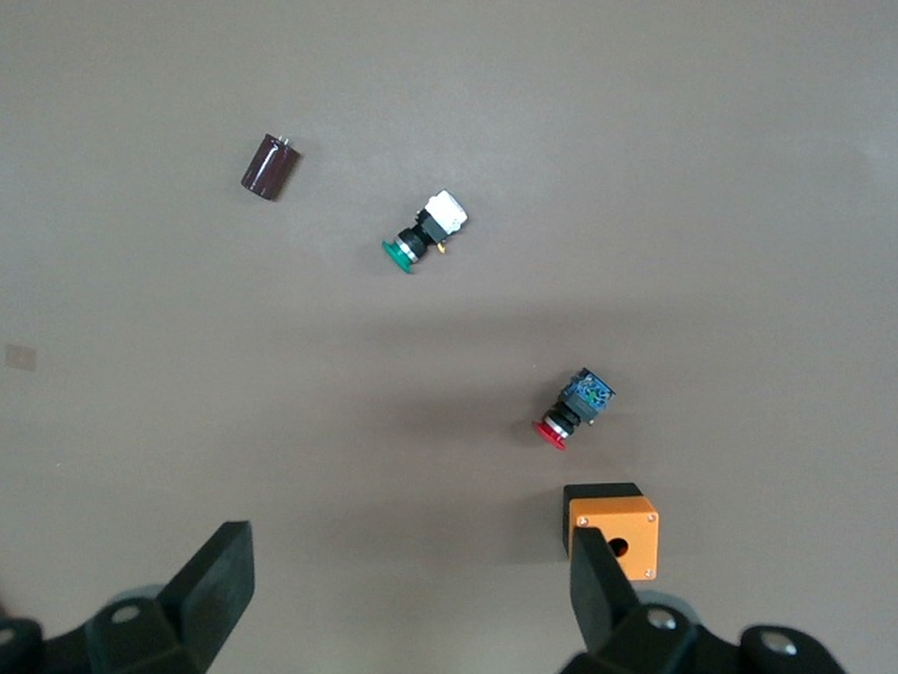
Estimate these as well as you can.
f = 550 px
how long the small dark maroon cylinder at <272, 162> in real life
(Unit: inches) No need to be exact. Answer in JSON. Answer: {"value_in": 2}
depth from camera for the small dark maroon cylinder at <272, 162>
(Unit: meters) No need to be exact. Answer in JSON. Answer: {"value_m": 0.48}
